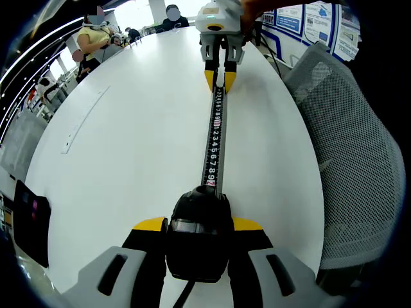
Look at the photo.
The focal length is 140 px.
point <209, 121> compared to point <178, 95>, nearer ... point <209, 121>
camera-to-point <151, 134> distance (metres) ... 0.23
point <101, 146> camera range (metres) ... 0.24
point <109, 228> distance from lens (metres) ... 0.15
